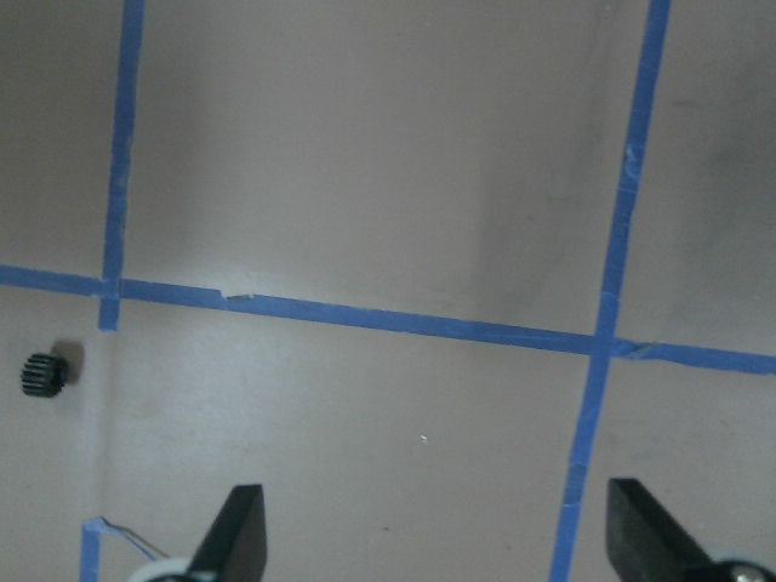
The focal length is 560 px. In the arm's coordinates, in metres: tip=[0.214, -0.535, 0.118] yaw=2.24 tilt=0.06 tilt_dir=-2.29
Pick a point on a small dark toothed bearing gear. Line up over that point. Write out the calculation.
Small dark toothed bearing gear: at (44, 375)
Where the gripper would land: (417, 391)
Offset right in the image ≈ -0.182 m
Offset up in the image ≈ 0.013 m
Image right, in the arm's axes = (cos(yaw), sin(yaw)) = (cos(2.24), sin(2.24)) = (-0.620, 0.784)
Image up, in the arm's axes = (-sin(yaw), cos(yaw)) = (-0.784, -0.620)
Move = offset right × image right + offset up × image up = -0.182 × (-0.620, 0.784) + 0.013 × (-0.784, -0.620) = (0.103, -0.151) m
New position = tip + move = (0.214, -0.535) + (0.103, -0.151) = (0.317, -0.686) m
Length of the move = √(0.103² + (-0.151)²) = 0.183 m
Lined up before the move (within 0.02 m)? 0.183 ≥ 0.02, so no
